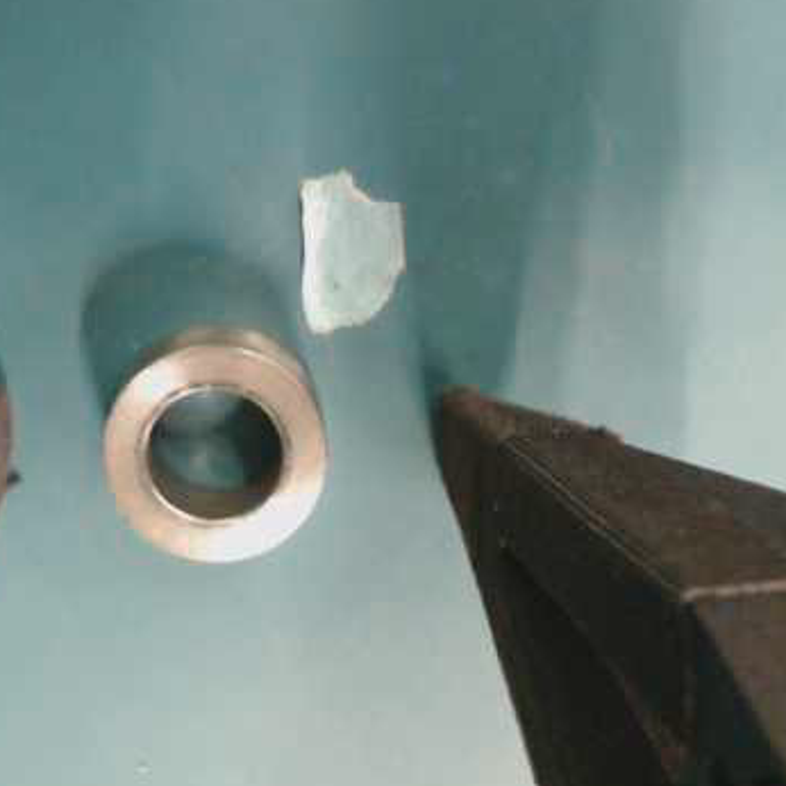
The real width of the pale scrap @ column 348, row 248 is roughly 0.012 m.
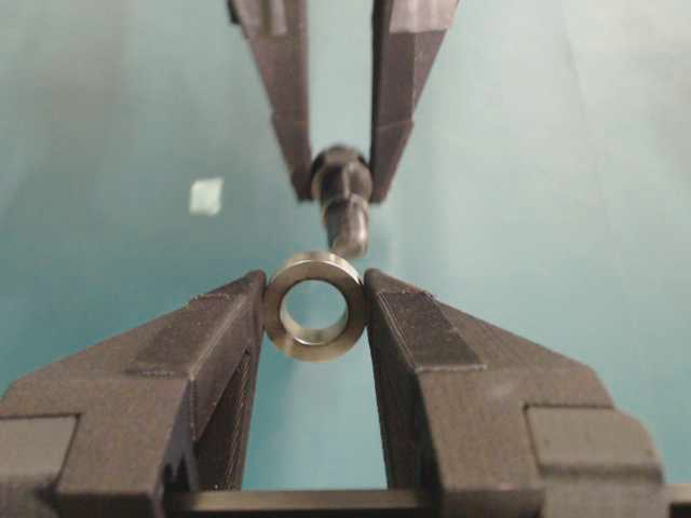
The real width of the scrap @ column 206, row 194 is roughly 0.014 m.
